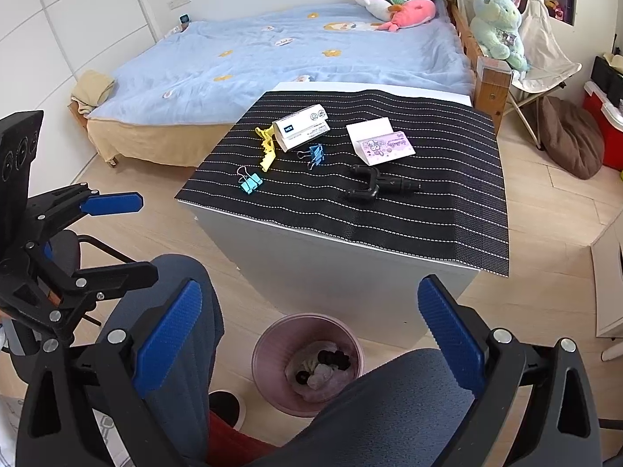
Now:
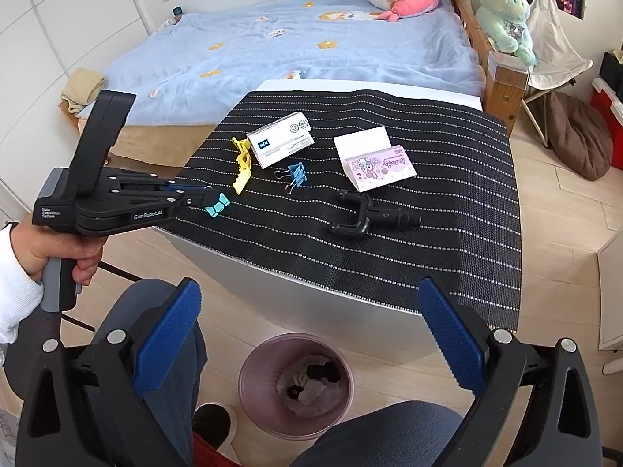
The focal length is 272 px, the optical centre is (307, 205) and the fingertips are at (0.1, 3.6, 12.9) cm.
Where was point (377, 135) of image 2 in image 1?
[381, 123]
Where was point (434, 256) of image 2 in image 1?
[433, 214]
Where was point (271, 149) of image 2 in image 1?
[294, 133]
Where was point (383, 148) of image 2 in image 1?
[387, 133]
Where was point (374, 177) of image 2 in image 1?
[381, 154]
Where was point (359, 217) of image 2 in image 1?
[370, 185]
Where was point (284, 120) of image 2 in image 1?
[305, 110]
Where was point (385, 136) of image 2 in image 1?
[389, 125]
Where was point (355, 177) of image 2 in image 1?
[366, 154]
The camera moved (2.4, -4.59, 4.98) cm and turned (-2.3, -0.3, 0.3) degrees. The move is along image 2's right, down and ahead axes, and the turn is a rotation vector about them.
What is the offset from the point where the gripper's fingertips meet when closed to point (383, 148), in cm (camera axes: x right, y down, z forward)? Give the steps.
Same point in image 1: (387, 133)
Lens distortion: too large to triangulate
Depth by eye ~ 29.2 cm
Right of the camera ~ 8.5 cm
Down from the camera ~ -6.4 cm
From the fingertips = (right, down, depth) - fingertips = (8.5, -6.4, 29.2) - (0.1, 3.6, 12.9) = (8.4, -10.0, 16.3) cm
Between the fingers? no
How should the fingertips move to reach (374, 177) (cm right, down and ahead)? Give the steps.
Same point in image 1: (381, 154)
Lens distortion: small
Corrected for the turn = (381, 154) rotated by (2.3, 0.3, -0.3) degrees = (383, 142)
Parallax in y = 142 - 177 = -35 px
Pixels from centre = 142 - 205 = -63 px
Depth = (focal length * move down - pixels from centre * move ahead) / parallax = (272 * (-4.59) - (-63) * 4.98) / (-35) = (-1248.48 - (-313.74)) / (-35) = -934.74 / (-35) = 26.7 cm
Right of the camera = (x - centre x) * depth / focal length = (374 - 307) * 26.7 / 272 = 6.6 cm
Down from the camera = (y - centre y) * depth / focal length = (177 - 205) * 26.7 / 272 = -2.7 cm
From the fingertips = (right, down, depth) - fingertips = (6.6, -2.7, 26.7) - (0.1, 3.6, 12.9) = (6.5, -6.3, 13.8) cm
Between the fingers? no
